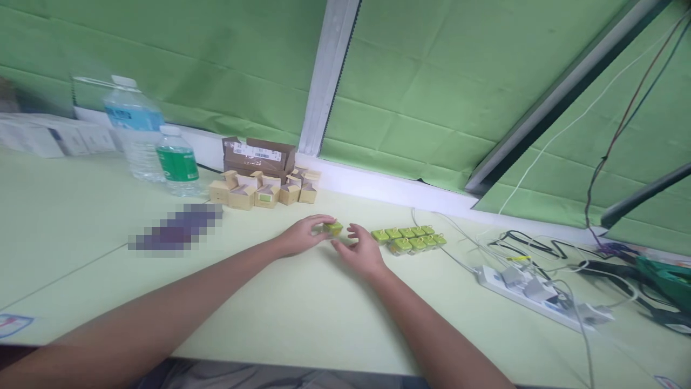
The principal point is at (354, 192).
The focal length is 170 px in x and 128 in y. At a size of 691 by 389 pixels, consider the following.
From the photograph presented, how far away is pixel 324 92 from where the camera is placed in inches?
22.54

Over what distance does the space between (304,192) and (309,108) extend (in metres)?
0.396

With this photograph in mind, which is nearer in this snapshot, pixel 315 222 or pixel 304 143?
pixel 315 222

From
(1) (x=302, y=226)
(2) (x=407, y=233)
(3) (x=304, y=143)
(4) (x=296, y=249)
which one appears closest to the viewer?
(4) (x=296, y=249)

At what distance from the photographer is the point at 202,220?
1.395ft

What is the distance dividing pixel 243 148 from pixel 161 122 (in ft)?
0.685

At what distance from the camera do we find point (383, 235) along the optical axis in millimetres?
467

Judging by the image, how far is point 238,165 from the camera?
50.6 centimetres

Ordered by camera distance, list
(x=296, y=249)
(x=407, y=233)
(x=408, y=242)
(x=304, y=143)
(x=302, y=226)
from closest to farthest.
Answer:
1. (x=296, y=249)
2. (x=302, y=226)
3. (x=408, y=242)
4. (x=407, y=233)
5. (x=304, y=143)

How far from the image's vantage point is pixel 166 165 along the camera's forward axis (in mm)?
412

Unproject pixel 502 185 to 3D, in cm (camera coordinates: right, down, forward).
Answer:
(61.2, -4.1, 71.5)

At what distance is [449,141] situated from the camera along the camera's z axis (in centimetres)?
70.4

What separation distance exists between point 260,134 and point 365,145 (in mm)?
443

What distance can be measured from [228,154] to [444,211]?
858 millimetres

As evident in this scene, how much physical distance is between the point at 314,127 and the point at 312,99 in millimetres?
115

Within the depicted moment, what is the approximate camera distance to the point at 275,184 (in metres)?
0.512

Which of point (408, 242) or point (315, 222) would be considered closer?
point (315, 222)

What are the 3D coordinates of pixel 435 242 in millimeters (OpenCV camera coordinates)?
(236, 195, 505)

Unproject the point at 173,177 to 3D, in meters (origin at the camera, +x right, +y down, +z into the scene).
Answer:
(-0.459, -0.050, 0.436)

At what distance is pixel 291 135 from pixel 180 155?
0.406 metres

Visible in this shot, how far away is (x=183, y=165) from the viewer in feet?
1.406

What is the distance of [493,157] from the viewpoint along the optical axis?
735 millimetres

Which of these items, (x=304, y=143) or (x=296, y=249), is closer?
(x=296, y=249)
